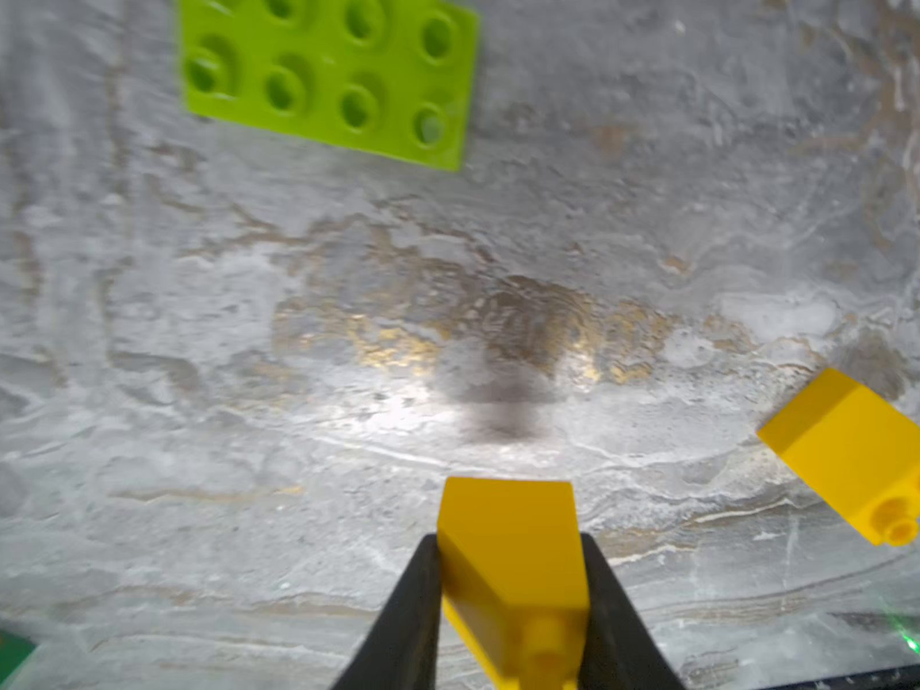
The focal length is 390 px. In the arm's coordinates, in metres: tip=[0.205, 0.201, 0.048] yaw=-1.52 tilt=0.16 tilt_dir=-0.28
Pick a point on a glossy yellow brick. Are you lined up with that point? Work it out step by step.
Glossy yellow brick: at (505, 513)
Where the gripper would land: (513, 557)
Gap right in the picture ≈ -0.002 m
Gap up in the picture ≈ 0.016 m
Picture right, in the arm's axes = (cos(yaw), sin(yaw)) = (cos(-1.52), sin(-1.52)) = (0.051, -0.999)
Picture up, in the arm's axes = (-sin(yaw), cos(yaw)) = (0.999, 0.051)
Move = gap right · picture right + gap up · picture up = -0.002 · (0.051, -0.999) + 0.016 · (0.999, 0.051) = (0.016, 0.003) m
New position = tip + move = (0.205, 0.201) + (0.016, 0.003) = (0.221, 0.204) m
Distance to move = √(0.016² + 0.003²) = 0.016 m
Lined up (within 0.02 m)? 0.016 < 0.02, so yes
